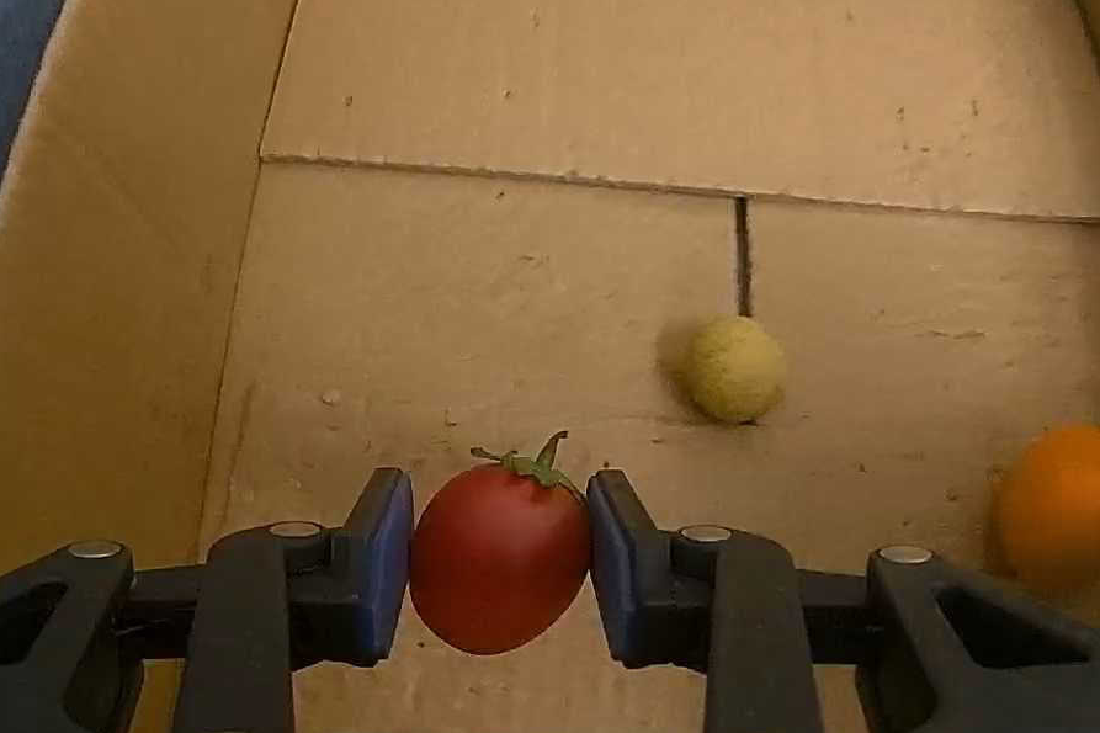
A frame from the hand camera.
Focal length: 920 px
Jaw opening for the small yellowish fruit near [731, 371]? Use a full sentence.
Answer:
Measured across, the small yellowish fruit near [731, 371] comes to 2.6 cm.
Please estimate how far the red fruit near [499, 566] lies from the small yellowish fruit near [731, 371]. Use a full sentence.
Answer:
distance from the red fruit near [499, 566] to the small yellowish fruit near [731, 371] is roughly 10.1 cm
